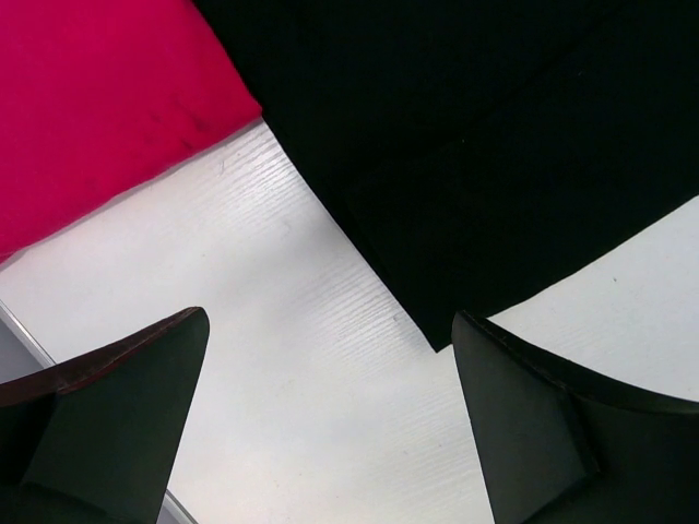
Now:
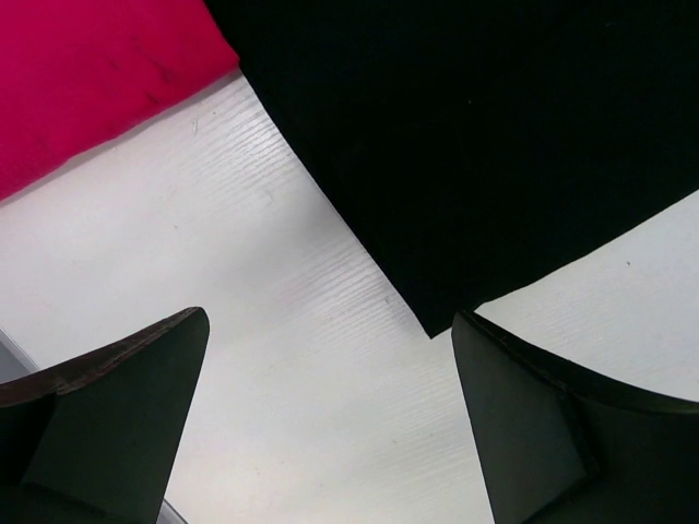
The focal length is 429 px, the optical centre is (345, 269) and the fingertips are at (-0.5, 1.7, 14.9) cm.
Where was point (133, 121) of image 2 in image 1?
[169, 164]
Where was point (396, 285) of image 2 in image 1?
[401, 301]
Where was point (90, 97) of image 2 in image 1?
[134, 145]
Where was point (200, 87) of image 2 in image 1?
[227, 134]
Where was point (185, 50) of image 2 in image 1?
[215, 104]
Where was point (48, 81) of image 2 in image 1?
[100, 133]
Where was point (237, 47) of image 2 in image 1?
[260, 99]
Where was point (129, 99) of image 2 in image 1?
[167, 146]
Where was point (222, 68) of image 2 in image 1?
[246, 117]
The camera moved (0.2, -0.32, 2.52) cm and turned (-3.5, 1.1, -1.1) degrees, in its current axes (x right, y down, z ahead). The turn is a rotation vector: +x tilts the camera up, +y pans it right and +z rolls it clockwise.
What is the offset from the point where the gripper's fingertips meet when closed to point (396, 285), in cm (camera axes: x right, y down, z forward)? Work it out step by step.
Same point in image 1: (401, 301)
Lens distortion: small
Corrected for the turn = (401, 301) rotated by (3.5, -1.1, 1.1) degrees = (392, 276)
Parallax in y = 276 − 285 = -9 px, too small to triangulate
Depth by eye ≈ 24.2 cm
Right of the camera = (x − centre x) × depth / focal length = (396 − 345) × 24.2 / 429 = 2.9 cm
Down from the camera = (y − centre y) × depth / focal length = (285 − 269) × 24.2 / 429 = 0.9 cm
From the fingertips = (right, down, depth) − fingertips = (2.9, 0.9, 24.2) − (-0.5, 1.7, 14.9) = (3.4, -0.8, 9.3) cm
Would the fingertips close on that exact spot? no
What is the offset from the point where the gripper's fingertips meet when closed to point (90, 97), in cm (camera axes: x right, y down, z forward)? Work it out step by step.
Same point in image 1: (134, 145)
Lens distortion: small
Corrected for the turn = (134, 145) rotated by (3.5, -1.1, 1.1) degrees = (122, 110)
Parallax in x = 122 − 90 = 32 px
Pixels from centre = 122 − 345 = -223 px
Depth = (focal length × move right − pixels from centre × move ahead) / parallax = (429 × 0.2 − (-223) × 2.52) / 32 = (85.8 − (-561.96)) / 32 = 647.76 / 32 = 20.2 cm
Right of the camera ≈ -12.2 cm
Down from the camera ≈ -8.2 cm
From the fingertips = (right, down, depth) − fingertips = (-12.2, -8.2, 20.2) − (-0.5, 1.7, 14.9) = (-11.7, -9.9, 5.3) cm
Would the fingertips close on that exact spot? no
